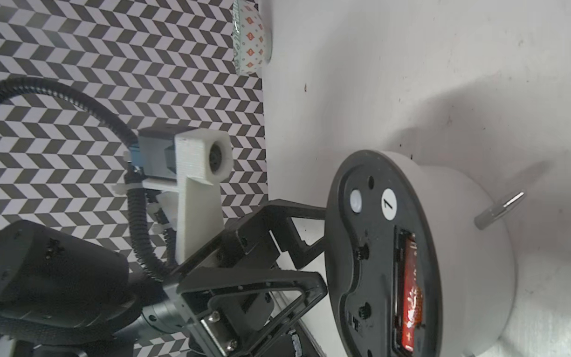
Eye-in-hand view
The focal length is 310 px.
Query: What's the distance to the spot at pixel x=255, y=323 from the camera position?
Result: 9 inches
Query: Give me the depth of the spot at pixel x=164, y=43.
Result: 28 inches
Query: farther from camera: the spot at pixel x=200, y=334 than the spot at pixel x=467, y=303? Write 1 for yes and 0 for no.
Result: 1
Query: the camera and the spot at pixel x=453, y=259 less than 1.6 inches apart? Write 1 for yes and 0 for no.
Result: 0
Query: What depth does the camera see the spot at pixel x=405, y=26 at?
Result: 8 inches
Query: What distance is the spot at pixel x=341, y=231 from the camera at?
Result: 6 inches
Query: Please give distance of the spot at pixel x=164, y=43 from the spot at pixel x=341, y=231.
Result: 26 inches
